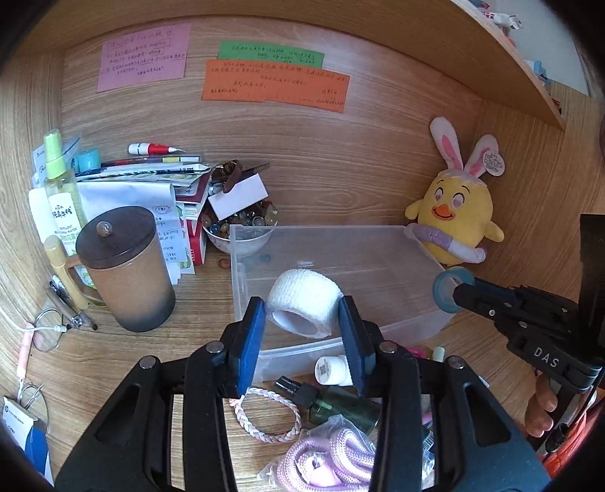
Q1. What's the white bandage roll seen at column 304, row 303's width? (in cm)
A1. Just about 4 cm.

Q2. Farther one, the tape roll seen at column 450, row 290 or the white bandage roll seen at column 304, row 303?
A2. The tape roll, it's more distant.

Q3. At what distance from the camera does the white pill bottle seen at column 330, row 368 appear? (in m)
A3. Depth: 0.17 m.

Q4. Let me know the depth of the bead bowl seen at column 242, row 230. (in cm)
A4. 27 cm or so.

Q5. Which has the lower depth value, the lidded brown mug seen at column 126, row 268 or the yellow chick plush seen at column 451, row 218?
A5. The lidded brown mug is closer.

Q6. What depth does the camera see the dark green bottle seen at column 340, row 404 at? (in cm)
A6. Around 15 cm.

